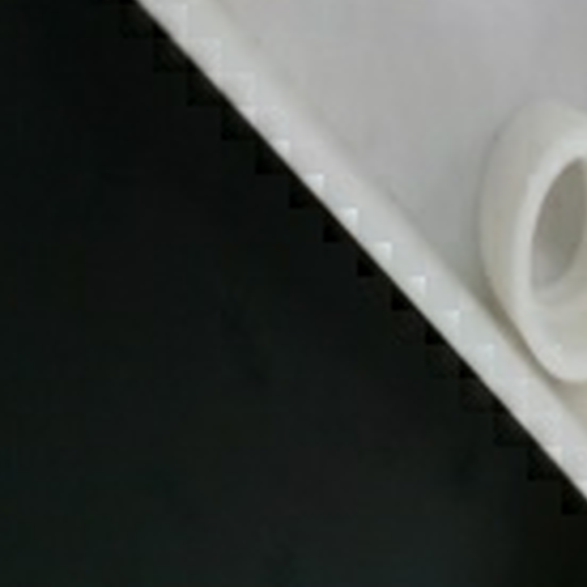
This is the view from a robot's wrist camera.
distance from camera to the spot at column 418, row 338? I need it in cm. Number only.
17.5
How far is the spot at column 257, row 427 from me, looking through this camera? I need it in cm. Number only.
17.7
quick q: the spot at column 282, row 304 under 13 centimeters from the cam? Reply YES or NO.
NO
